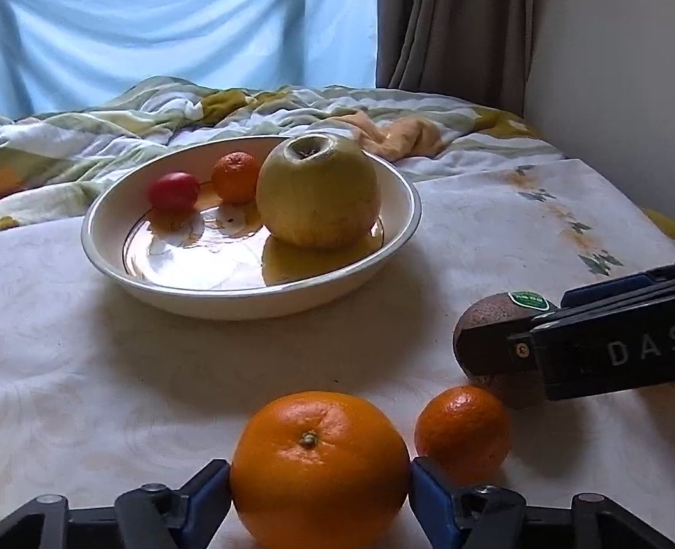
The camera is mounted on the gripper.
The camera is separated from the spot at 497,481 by 16.6 cm.
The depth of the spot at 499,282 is 26.9 cm.
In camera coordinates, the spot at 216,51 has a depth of 134.8 cm.
